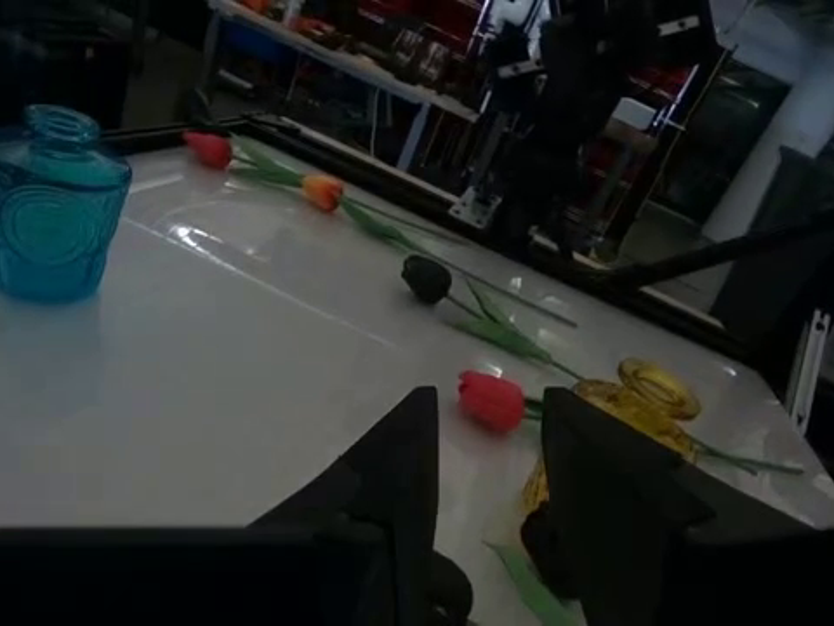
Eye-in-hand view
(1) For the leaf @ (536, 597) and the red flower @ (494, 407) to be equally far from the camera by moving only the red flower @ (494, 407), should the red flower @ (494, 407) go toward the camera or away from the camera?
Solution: toward the camera
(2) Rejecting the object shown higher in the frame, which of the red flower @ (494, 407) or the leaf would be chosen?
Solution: the leaf
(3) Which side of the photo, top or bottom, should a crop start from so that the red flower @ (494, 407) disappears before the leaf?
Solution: top
